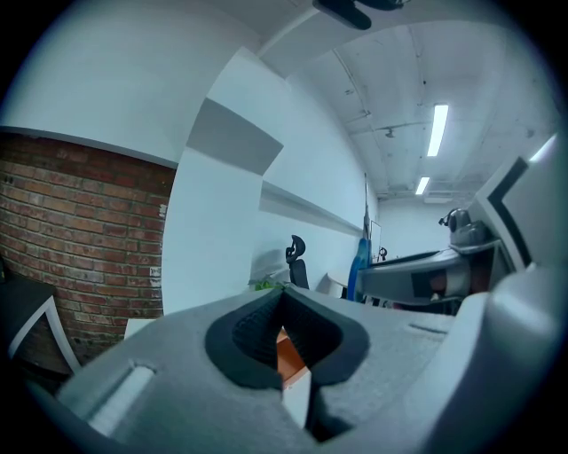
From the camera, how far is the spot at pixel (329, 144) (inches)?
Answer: About 55.3 in.
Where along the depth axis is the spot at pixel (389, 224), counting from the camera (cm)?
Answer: About 403.1 cm.
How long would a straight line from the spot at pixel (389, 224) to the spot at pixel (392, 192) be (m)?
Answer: About 1.124 m.
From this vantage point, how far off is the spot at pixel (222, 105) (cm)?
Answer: About 37.3 cm.
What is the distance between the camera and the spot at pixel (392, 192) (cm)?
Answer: About 367.9 cm.
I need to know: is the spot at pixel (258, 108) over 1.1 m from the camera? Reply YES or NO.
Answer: NO.
